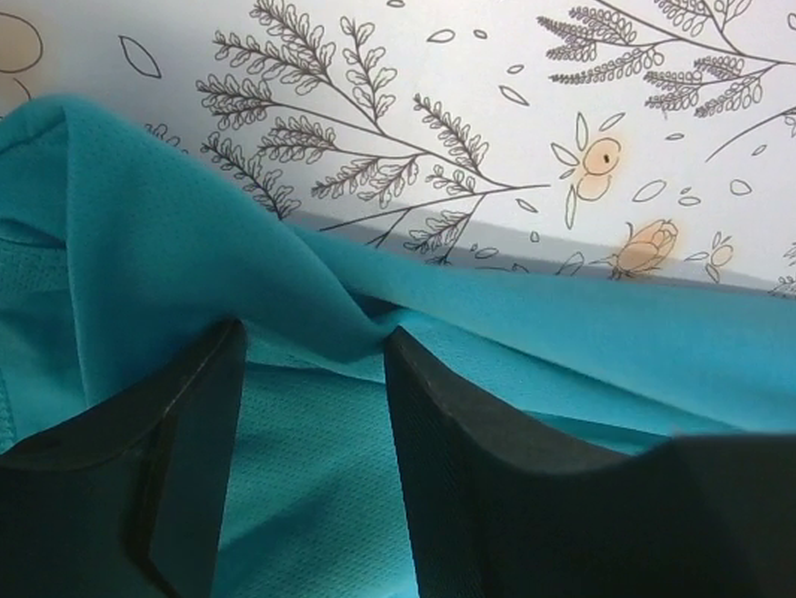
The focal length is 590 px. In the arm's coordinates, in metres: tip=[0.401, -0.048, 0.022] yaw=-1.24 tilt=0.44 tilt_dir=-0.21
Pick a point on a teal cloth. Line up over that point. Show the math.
Teal cloth: at (78, 248)
Where the gripper would land: (308, 336)
Offset right in the image ≈ -0.048 m
Offset up in the image ≈ 0.036 m
Image right, in the arm's axes = (cos(yaw), sin(yaw)) = (cos(-1.24), sin(-1.24)) = (0.325, -0.946)
Image up, in the arm's axes = (-sin(yaw), cos(yaw)) = (0.946, 0.325)
Move = offset right × image right + offset up × image up = -0.048 × (0.325, -0.946) + 0.036 × (0.946, 0.325) = (0.018, 0.057) m
New position = tip + move = (0.401, -0.048) + (0.018, 0.057) = (0.419, 0.009) m
Length of the move = √(0.018² + 0.057²) = 0.060 m
Lined up before moving (within 0.02 m)? 0.060 ≥ 0.02, so no
